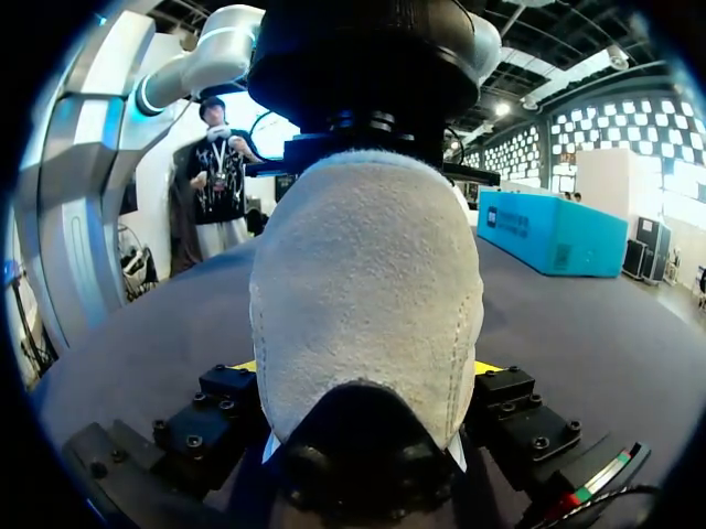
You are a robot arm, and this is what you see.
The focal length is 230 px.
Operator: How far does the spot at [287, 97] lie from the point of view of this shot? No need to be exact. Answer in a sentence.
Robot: The spot at [287, 97] sits about 7 cm away.
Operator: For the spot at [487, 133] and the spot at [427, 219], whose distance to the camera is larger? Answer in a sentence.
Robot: I'd go with the spot at [487, 133].
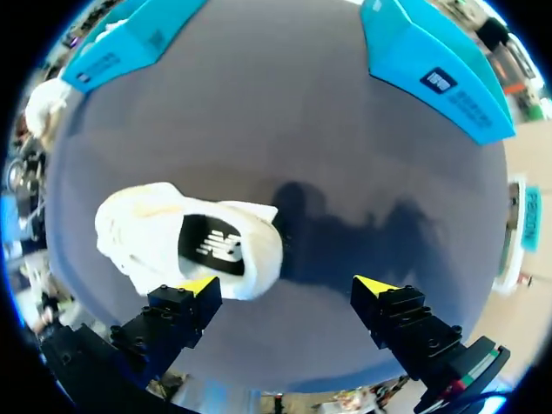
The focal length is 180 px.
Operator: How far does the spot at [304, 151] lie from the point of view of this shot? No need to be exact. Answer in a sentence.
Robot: The spot at [304, 151] sits about 23 cm away.
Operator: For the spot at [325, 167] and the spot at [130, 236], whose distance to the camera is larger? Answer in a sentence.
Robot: I'd go with the spot at [325, 167].
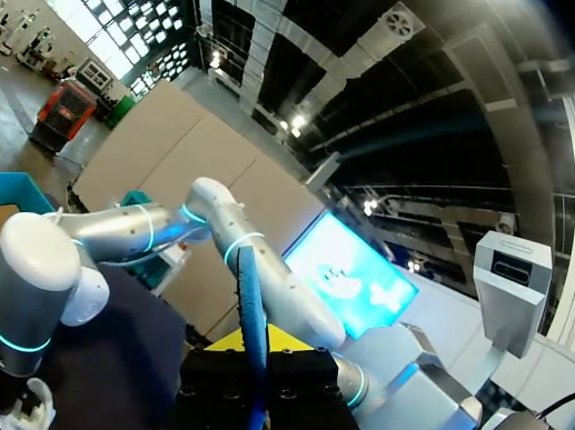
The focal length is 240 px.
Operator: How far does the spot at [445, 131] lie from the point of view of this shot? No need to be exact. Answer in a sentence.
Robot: The spot at [445, 131] sits about 353 cm away.
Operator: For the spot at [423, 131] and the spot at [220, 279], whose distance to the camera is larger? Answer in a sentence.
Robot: I'd go with the spot at [423, 131].
